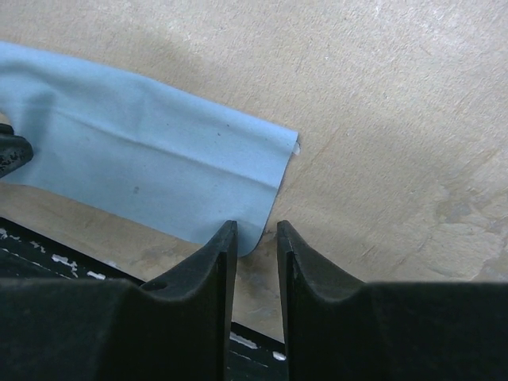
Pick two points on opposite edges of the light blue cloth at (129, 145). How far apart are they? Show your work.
True size ≈ 6.8 cm
Edges: (108, 211), (152, 79)
Size in the image = √((152 − 108)² + (211 − 79)²) = 139 px
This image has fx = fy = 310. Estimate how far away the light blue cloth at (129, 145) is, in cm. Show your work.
Distance = focal length × true size / size in the image = 310 × 6.8 / 139 = 15.2 cm
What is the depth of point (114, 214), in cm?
15.5
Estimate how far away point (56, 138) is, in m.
0.15
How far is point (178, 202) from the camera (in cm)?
15.1
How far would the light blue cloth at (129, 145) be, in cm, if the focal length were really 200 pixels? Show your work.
Distance = focal length × true size / size in the image = 200 × 6.8 / 139 = 9.8 cm
